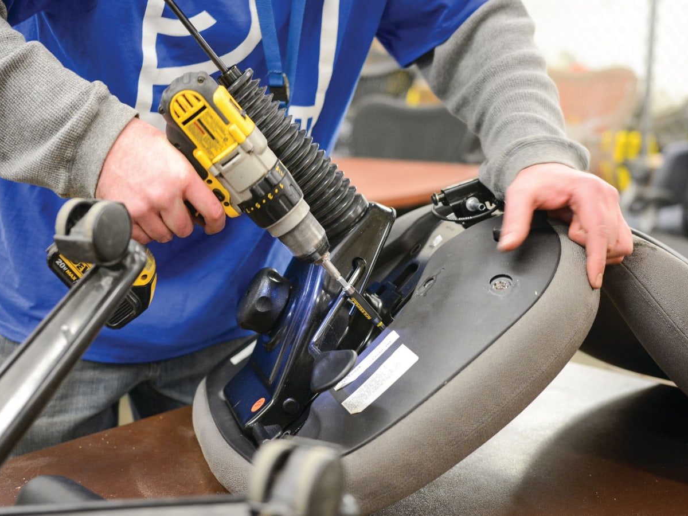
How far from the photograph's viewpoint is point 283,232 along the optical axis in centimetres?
62

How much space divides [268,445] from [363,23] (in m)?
0.64

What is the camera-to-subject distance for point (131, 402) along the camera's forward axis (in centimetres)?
96

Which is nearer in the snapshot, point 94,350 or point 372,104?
point 94,350

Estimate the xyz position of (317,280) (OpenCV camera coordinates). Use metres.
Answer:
(-0.03, 0.02, 0.64)

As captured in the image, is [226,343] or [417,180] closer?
[226,343]

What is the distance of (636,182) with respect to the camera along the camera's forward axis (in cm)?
325

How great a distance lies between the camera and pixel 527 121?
0.71 metres

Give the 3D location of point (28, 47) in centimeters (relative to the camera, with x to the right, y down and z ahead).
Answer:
(-28, -18, 57)

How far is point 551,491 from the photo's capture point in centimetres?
60

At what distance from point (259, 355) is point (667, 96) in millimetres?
4257

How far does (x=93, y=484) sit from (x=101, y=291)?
245 millimetres

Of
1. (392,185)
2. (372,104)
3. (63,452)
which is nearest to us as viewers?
(63,452)

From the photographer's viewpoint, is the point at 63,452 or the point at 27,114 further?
the point at 63,452

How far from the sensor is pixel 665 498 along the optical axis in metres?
0.59

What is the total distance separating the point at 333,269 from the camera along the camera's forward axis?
2.05 feet

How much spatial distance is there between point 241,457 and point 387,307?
21 cm

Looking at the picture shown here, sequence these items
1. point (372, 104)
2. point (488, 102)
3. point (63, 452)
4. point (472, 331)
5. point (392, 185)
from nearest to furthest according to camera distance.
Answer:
1. point (472, 331)
2. point (63, 452)
3. point (488, 102)
4. point (392, 185)
5. point (372, 104)

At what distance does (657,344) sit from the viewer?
62 cm

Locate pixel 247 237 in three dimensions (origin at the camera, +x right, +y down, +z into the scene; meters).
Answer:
(-0.12, -0.03, 0.84)

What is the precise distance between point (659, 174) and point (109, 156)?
3196 mm

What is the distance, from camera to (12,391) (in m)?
0.41

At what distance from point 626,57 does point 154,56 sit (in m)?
4.05
